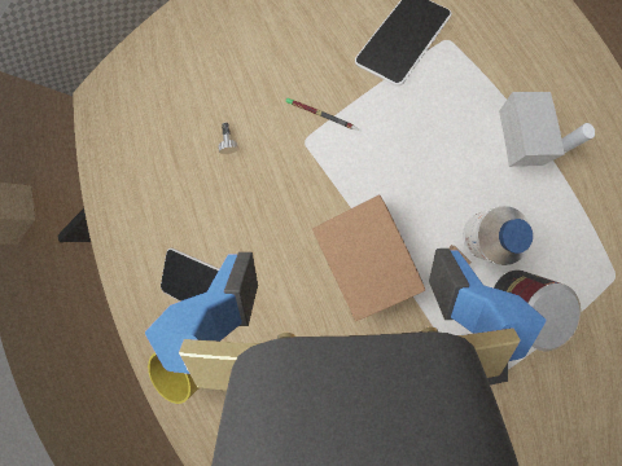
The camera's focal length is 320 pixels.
Which is closer to the camera if you compare the can @ [548, 303] and the bolt @ [227, 144]?
the can

Depth estimate for the cylinder @ [578, 136], please.
10.0 inches

what depth is the phone @ [185, 275] at
18.3 inches

Which has the larger depth value, the bottle @ [498, 234] or the pen @ [322, 114]?
the pen

Report the depth value at the point at [518, 408].
12.8 inches

distance camera the box @ [368, 258]
12.8 inches

Compared to the point at [541, 347], how much farther from the lens is the block @ [530, 128]?
2.1 inches

The point at [323, 47] and the point at [112, 280]: how much farther off is the second one?
4.8 inches

